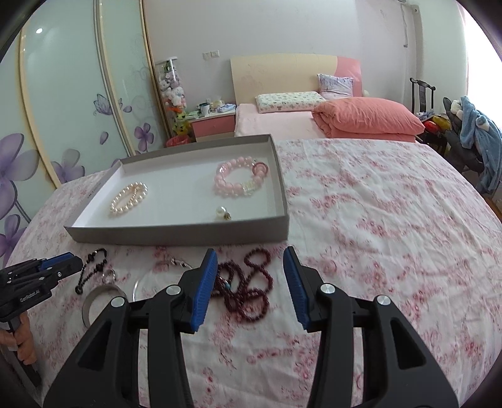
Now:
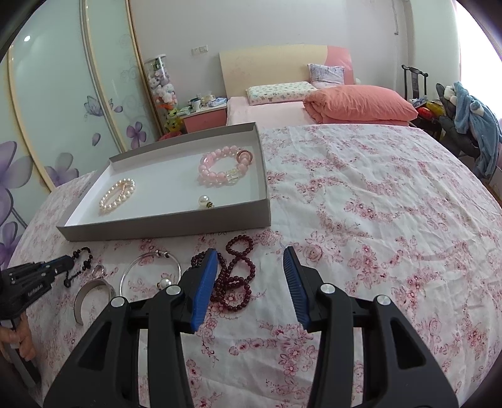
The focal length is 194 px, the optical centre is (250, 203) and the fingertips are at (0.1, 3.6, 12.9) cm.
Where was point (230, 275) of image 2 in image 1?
[248, 287]
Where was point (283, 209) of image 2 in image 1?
[299, 224]
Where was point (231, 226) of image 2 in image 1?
[248, 239]
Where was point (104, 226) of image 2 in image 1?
[115, 230]
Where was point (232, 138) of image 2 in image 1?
[247, 149]
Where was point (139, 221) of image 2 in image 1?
[154, 228]
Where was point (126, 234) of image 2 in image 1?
[139, 240]
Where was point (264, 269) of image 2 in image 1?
[281, 281]
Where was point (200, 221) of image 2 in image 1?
[218, 232]
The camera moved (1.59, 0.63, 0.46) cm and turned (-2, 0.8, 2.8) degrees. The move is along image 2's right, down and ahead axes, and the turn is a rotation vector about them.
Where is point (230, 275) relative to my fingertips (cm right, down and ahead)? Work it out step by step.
Match in image 1: (248, 287)
Lens distortion: small
Without the rotation = (248, 287) rotated by (2, -0.8, -2.8) degrees = (249, 279)
Disparity in x = 249 - 230 = 19 px
Pixels from centre = 249 - 250 = -1 px
Depth = (focal length · move right - pixels from centre · move ahead) / disparity = (194 · 1.59 - (-1) · 0.46) / 19 = (308.46 - (-0.46)) / 19 = 308.92 / 19 = 16.3 cm
Right of the camera ≈ -1.8 cm
Down from the camera ≈ 6.3 cm
Offset = (right, down, depth) - fingertips = (-1.8, 6.3, 16.3) - (0.1, 3.6, 12.9) = (-1.9, 2.7, 3.4) cm
Would the fingertips close on that exact spot? no
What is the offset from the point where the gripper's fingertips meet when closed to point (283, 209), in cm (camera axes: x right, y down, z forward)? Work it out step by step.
Match in image 1: (299, 224)
Lens distortion: small
Without the rotation = (299, 224) rotated by (2, -0.8, -2.8) degrees = (297, 215)
Disparity in x = 297 - 283 = 14 px
Pixels from centre = 297 - 250 = 47 px
Depth = (focal length · move right - pixels from centre · move ahead) / disparity = (194 · 1.59 - 47 · 0.46) / 14 = (308.46 - 21.62) / 14 = 286.84 / 14 = 20.5 cm
Right of the camera = (x - centre x) · depth / focal length = (283 - 250) · 20.5 / 194 = 3.5 cm
Down from the camera = (y - centre y) · depth / focal length = (209 - 203) · 20.5 / 194 = 0.6 cm
Offset = (right, down, depth) - fingertips = (3.5, 0.6, 20.5) - (0.1, 3.6, 12.9) = (3.4, -3.0, 7.6) cm
Would the fingertips close on that exact spot? no
